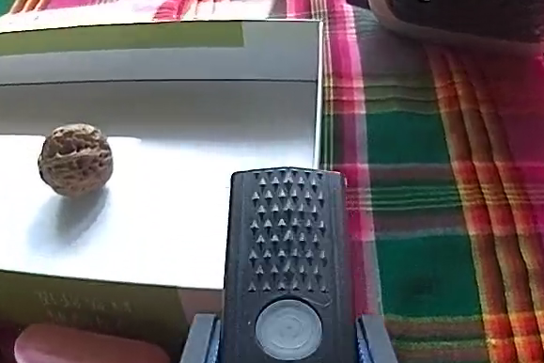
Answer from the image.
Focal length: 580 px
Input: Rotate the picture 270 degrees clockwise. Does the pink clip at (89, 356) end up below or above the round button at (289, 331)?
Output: below
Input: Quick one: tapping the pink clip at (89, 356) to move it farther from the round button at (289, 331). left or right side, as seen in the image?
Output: right
